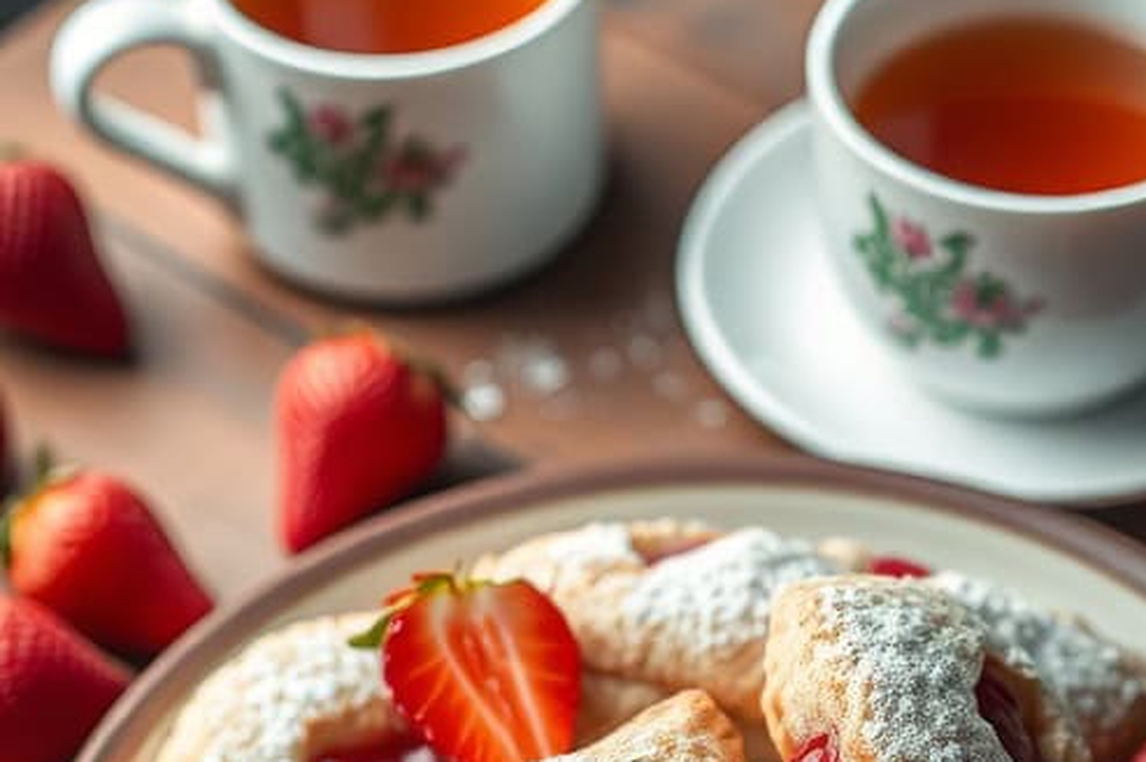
* **which farther the sliced strawberry half near [482, 670] vs the tea in mug near [1037, 105]:** The tea in mug.
* **which nearer pixel [631, 556] vs pixel [512, 184]:** Pixel [631, 556].
* **the tea in mug near [1037, 105] to the sliced strawberry half near [482, 670] straight line:** 7.0in.
* **camera-to-white ceramic mug near [375, 117] distance:** 29.9in.
* **pixel [740, 152] camera range:** 31.9in.
* **pixel [231, 419] → the white ceramic mug near [375, 117] length:** 2.6in.
